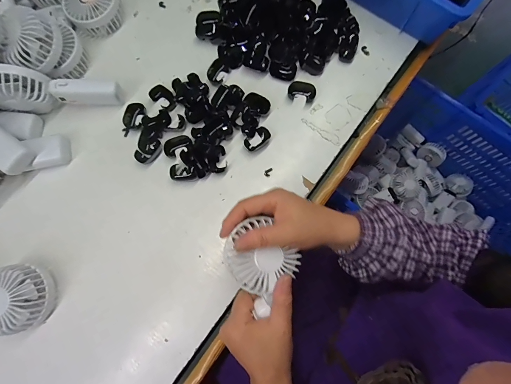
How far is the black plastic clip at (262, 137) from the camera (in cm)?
41.8
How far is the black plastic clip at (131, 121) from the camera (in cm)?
43.4
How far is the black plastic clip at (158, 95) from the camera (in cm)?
43.6
